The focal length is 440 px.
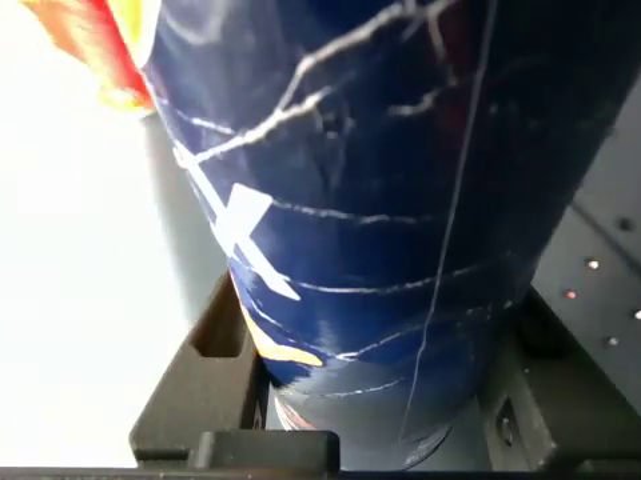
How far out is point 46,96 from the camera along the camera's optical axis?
0.383 meters

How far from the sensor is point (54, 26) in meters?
0.275

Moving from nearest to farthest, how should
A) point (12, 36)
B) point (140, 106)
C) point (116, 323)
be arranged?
point (116, 323), point (140, 106), point (12, 36)

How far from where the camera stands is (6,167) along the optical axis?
0.324m

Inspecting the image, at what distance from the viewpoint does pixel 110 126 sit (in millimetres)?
350

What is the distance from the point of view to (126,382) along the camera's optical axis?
0.216 m

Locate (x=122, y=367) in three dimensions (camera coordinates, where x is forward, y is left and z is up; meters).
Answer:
(0.221, 0.098, -0.063)

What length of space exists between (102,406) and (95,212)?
5.25 inches

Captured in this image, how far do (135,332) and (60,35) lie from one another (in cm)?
19.5

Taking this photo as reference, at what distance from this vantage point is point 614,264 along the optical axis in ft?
0.523

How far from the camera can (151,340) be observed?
229 mm

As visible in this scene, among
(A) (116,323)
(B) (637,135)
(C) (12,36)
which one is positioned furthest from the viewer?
(C) (12,36)

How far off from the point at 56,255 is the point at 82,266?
2.1 centimetres

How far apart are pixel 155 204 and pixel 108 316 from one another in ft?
0.271

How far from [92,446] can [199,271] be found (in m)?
0.098

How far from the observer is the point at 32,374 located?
222 mm

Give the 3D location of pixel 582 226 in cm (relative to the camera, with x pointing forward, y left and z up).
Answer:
(16.9, -10.4, 0.6)

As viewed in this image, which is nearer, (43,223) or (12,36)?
(43,223)

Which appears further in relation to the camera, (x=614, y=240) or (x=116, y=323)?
(x=116, y=323)

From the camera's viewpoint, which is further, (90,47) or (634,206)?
(90,47)

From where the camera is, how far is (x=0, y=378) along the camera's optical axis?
222 mm

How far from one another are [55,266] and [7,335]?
46mm

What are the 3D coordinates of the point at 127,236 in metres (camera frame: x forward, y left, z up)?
(0.275, 0.119, 0.002)
